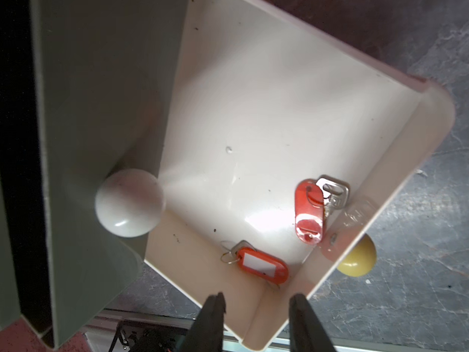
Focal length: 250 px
Please report the left/right offset of the yellow knob from the gripper. A rough figure will do. Answer in a sentence. -> My estimate is 72 mm right.
What is the depth gap between the gripper fingertips and the yellow knob, along the approach direction only? A rough figure will do. Tell me briefly. -> Estimated 70 mm.
